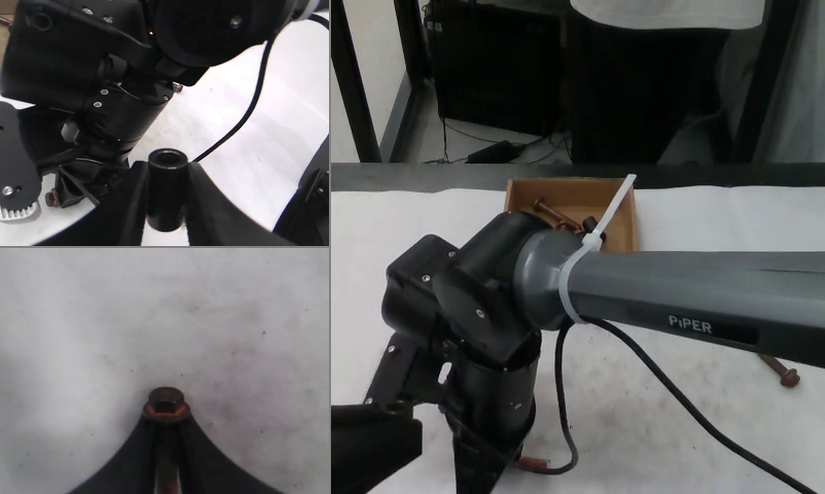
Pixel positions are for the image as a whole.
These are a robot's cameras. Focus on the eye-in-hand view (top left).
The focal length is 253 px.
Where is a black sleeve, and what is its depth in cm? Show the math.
Pixel: (167, 196)
Edge pixels: (167, 232), (168, 148)
Size in the image = √((168 - 167)² + (232 - 148)²) = 84 px
Real size ≈ 3.7 cm
Distance from the camera = focal length × real size / size in the image = 253 × 3.7 / 84 = 11.1 cm
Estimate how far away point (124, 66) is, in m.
0.154
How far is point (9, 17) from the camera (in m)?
0.441
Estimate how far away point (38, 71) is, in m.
0.129
